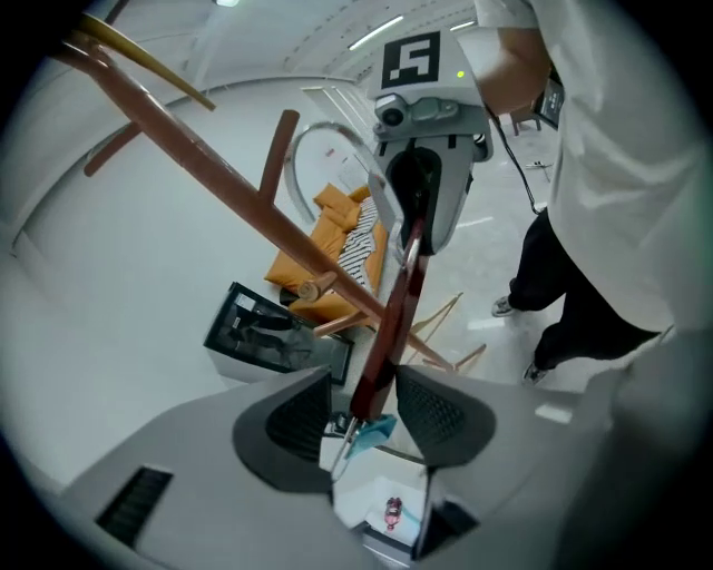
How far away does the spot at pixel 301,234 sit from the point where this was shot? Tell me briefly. The depth of the spot at pixel 301,234 is 16.8 cm.
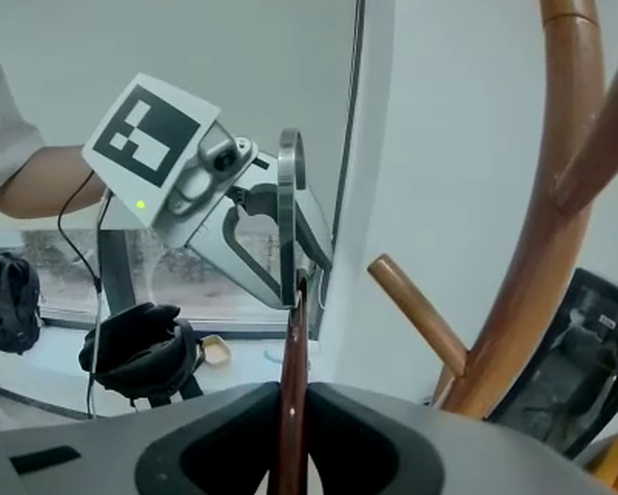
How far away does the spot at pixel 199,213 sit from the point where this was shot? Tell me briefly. The depth of the spot at pixel 199,213 is 16.0 cm.
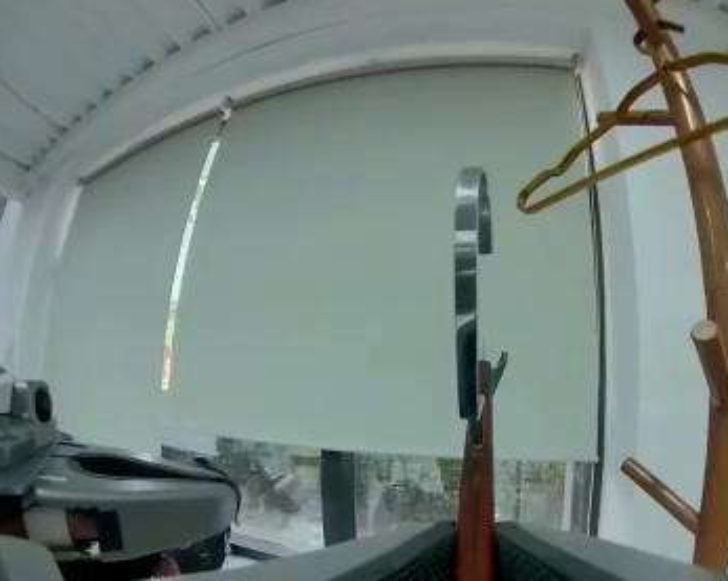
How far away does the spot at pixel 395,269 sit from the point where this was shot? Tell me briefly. The depth of the spot at pixel 395,269 is 113.9 cm.
